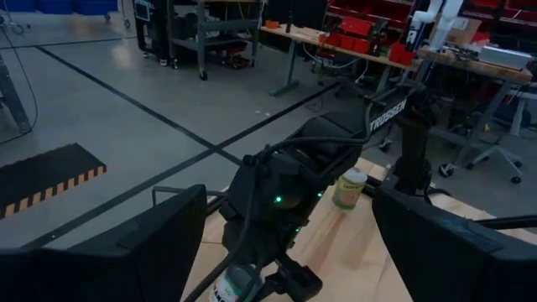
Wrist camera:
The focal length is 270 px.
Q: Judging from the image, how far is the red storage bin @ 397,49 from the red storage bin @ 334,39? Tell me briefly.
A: Somewhere around 0.689 metres.
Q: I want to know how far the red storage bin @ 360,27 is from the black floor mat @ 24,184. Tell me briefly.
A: 3.261 metres or so.
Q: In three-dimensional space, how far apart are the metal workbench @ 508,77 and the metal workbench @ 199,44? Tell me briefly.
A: It's about 3.310 metres.
